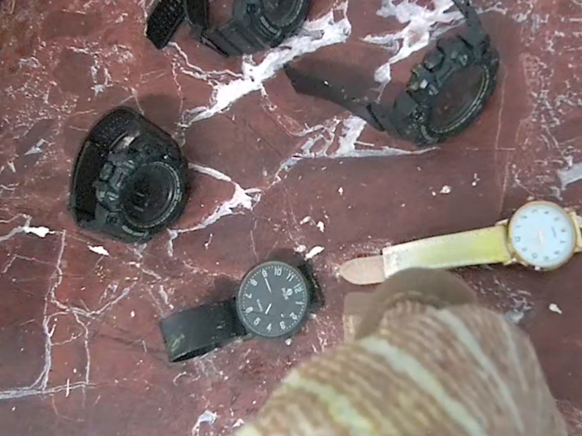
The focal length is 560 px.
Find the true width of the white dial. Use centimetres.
3.1 centimetres.
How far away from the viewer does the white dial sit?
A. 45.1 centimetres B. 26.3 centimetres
B
